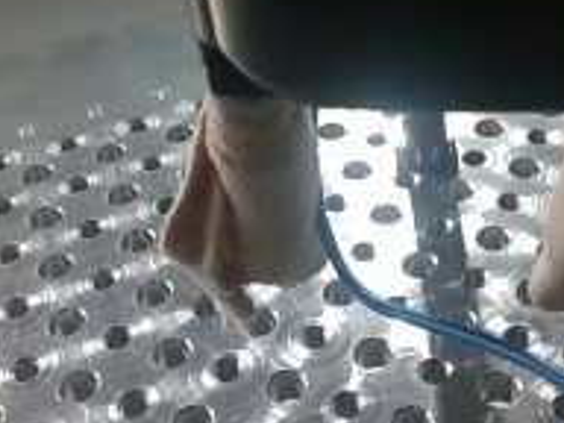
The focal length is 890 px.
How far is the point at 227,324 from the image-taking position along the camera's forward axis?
20.5 centimetres

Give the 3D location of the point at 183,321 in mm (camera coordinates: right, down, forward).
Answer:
(-22, 25, 208)

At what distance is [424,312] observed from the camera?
19.8 cm

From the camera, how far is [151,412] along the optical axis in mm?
190

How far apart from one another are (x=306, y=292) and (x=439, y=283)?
1.21 inches

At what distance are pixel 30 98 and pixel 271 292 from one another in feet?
0.396

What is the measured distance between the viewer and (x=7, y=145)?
271mm

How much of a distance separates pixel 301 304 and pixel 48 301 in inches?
2.38

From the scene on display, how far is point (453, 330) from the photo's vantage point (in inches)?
7.50

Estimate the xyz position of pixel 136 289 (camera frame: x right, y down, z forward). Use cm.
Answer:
(-3.4, 1.8, 21.8)

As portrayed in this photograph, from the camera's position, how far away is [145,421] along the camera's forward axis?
0.188 meters

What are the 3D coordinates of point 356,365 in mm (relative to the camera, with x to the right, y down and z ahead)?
(16, 33, 190)

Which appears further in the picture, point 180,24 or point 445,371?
point 180,24

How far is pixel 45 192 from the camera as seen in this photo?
25.1cm

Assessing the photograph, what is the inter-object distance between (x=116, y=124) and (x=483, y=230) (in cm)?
11.7

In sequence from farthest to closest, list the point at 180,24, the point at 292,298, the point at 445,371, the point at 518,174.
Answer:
the point at 180,24
the point at 518,174
the point at 292,298
the point at 445,371

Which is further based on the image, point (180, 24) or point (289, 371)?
point (180, 24)

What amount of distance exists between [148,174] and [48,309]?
0.165 feet

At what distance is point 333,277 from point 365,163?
1.70 inches

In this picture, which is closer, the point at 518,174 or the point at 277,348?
the point at 277,348

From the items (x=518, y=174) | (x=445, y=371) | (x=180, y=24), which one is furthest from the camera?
(x=180, y=24)

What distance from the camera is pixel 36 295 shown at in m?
0.221

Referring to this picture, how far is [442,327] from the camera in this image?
19.2 cm
